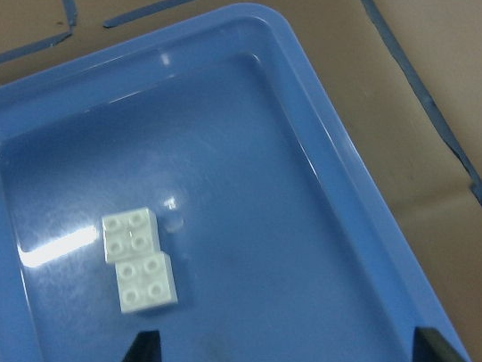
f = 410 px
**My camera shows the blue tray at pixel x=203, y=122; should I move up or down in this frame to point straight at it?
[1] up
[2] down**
[1] up

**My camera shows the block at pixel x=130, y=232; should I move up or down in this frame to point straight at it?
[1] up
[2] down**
[1] up

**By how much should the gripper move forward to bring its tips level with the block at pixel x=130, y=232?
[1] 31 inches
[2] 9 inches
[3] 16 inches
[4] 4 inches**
[4] 4 inches

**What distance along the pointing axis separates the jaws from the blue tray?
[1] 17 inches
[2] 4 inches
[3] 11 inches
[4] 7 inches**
[4] 7 inches

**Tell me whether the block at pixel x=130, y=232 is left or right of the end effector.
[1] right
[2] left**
[2] left

